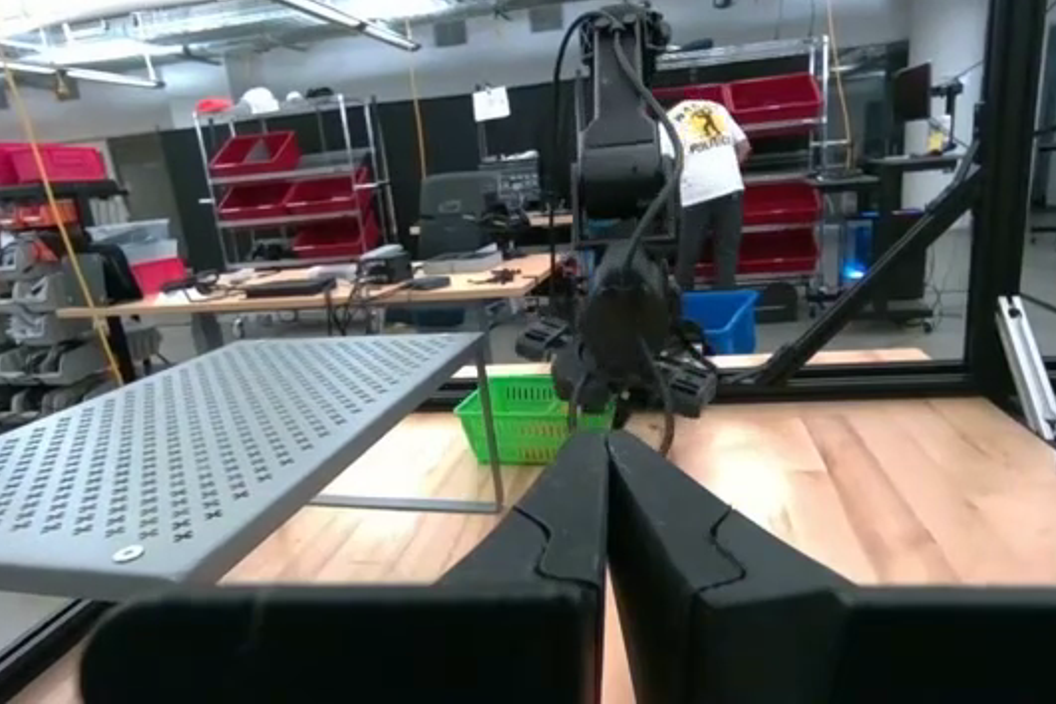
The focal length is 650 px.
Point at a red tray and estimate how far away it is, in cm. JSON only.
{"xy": [255, 154], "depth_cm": 426.8}
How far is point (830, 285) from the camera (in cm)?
365.7
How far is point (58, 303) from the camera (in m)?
2.430
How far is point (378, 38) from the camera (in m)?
4.368
